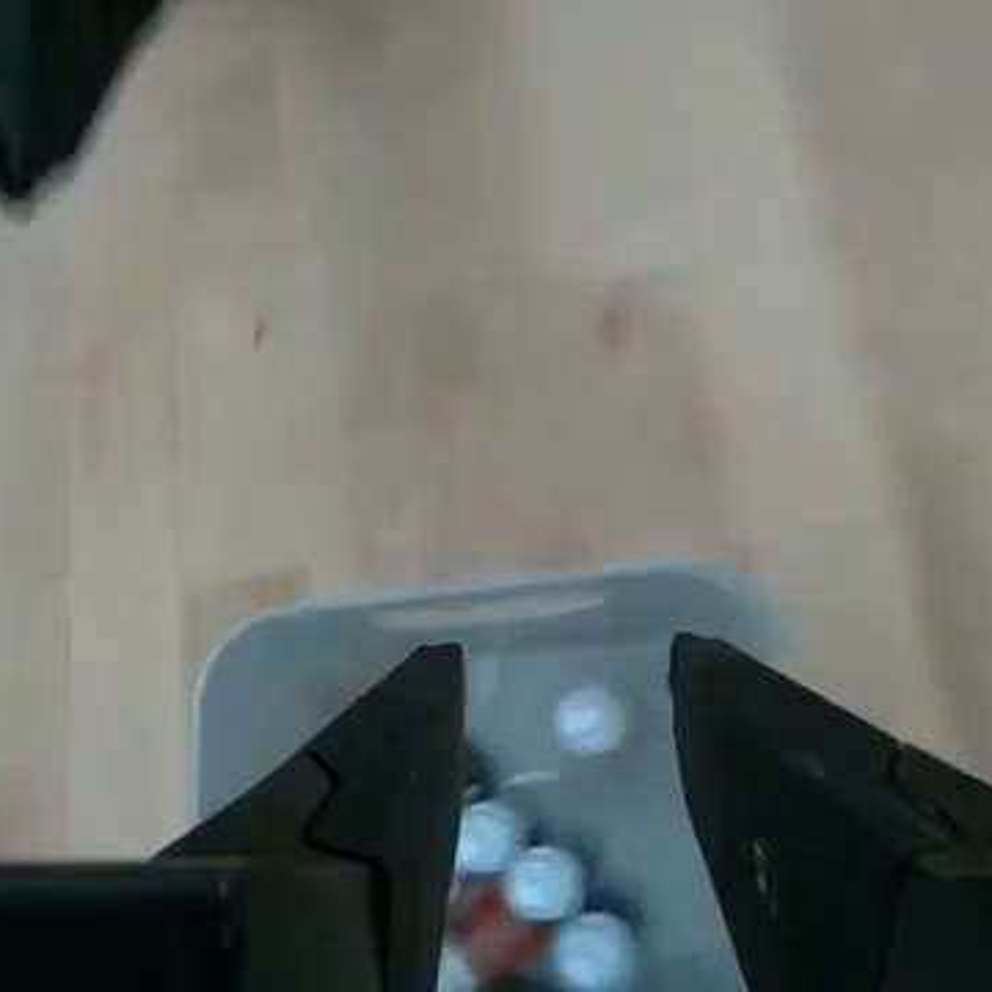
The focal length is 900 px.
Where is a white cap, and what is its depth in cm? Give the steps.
Position in the image: (596, 946)
Opposite edges: (552, 952), (635, 952)
Apparent size = 635 - 552 = 83 px
Actual size ≈ 2.1 cm
Distance = focal length * actual size / apparent size = 900 * 2.1 / 83 = 22.8 cm
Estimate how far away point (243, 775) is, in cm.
22.4
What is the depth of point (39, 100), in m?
0.156
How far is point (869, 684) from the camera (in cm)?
25.1
